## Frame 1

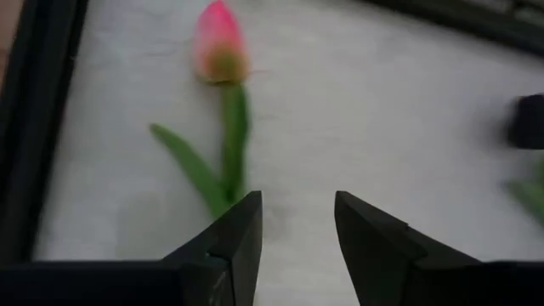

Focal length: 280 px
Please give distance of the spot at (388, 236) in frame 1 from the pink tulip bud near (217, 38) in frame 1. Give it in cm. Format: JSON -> {"answer_cm": 14.1}
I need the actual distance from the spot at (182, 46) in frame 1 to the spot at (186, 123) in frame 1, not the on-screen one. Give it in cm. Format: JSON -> {"answer_cm": 5.0}
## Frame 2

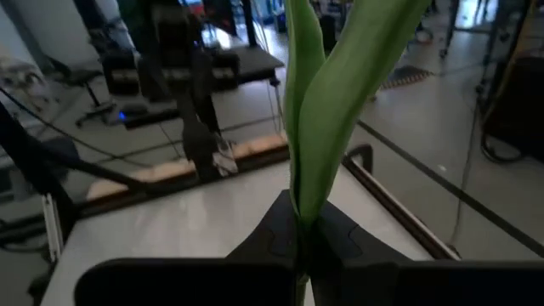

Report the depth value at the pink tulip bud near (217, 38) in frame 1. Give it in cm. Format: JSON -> {"answer_cm": 15.9}
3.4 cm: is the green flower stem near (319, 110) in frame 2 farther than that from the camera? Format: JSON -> {"answer": true}
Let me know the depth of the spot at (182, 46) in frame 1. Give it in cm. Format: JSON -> {"answer_cm": 17.9}
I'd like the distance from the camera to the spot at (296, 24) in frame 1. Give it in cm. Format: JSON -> {"answer_cm": 20.2}
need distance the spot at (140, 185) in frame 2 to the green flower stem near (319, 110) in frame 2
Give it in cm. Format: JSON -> {"answer_cm": 74.6}
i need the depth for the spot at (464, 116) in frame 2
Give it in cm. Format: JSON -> {"answer_cm": 256.1}
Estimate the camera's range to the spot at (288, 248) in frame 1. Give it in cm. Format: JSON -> {"answer_cm": 18.3}
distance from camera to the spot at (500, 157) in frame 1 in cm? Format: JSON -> {"answer_cm": 24.0}
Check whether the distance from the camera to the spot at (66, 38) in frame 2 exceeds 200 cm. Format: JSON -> {"answer": true}
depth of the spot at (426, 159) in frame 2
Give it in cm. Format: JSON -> {"answer_cm": 211.7}
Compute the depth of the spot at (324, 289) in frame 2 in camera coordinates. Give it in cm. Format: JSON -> {"answer_cm": 7.3}
